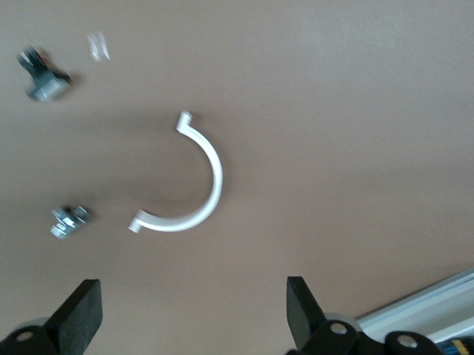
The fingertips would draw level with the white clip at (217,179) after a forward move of 28 cm.
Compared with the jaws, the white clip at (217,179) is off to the right.
